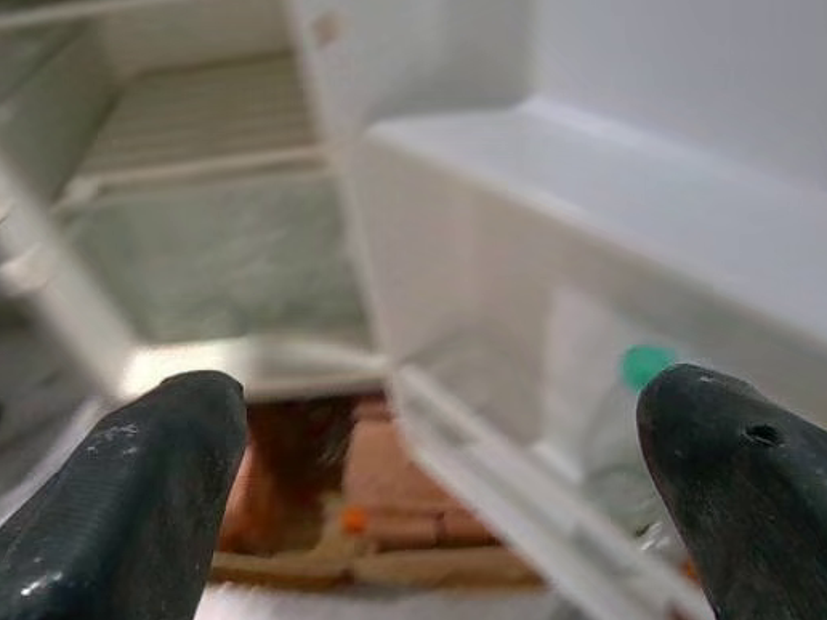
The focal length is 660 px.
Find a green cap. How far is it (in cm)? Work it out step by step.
Position in the image: (641, 362)
Opposite edges: (623, 379), (661, 347)
Apparent size = sqrt((661 - 623)^2 + (379 - 347)^2) = 50 px
Actual size: about 2.7 cm
Distance from the camera = focal length * actual size / apparent size = 660 * 2.7 / 50 = 35.6 cm
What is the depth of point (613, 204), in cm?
28.2
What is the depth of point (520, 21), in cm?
31.8
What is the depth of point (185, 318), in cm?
84.1
